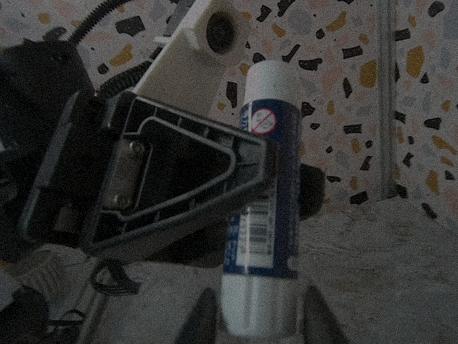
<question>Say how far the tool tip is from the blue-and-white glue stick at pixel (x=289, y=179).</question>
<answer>3.9 centimetres</answer>
